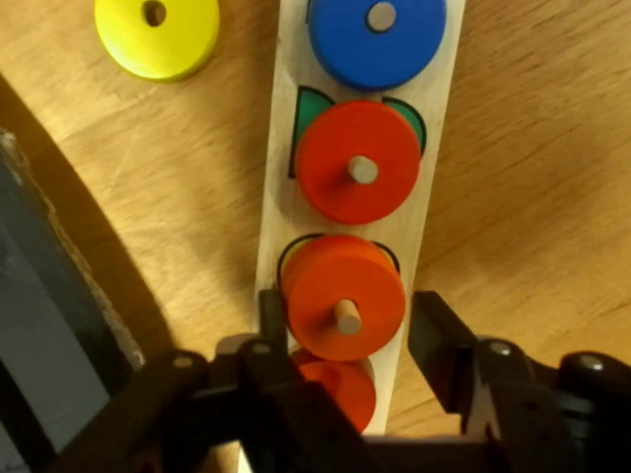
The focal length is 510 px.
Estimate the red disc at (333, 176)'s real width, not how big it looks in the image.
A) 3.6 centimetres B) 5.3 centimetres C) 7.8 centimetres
A
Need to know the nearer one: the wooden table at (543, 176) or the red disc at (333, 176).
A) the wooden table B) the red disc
B
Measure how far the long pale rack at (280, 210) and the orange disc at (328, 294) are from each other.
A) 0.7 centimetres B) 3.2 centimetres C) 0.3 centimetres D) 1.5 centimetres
B
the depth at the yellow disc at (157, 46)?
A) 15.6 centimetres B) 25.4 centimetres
A
